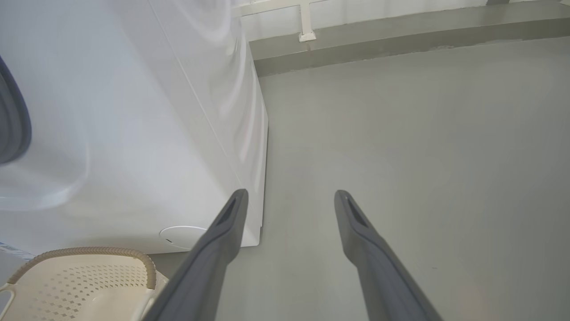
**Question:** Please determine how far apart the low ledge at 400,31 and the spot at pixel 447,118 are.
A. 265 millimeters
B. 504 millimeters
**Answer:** B.

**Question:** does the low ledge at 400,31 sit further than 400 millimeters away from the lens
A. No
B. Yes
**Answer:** B.

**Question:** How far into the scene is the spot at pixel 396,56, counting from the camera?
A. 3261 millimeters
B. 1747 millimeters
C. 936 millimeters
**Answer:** C.

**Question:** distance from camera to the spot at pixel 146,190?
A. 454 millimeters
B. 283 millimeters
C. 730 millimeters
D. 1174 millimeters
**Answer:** B.

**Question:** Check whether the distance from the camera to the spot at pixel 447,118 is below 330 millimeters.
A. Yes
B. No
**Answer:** B.

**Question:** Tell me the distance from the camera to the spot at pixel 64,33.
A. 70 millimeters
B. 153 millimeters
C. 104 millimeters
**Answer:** B.

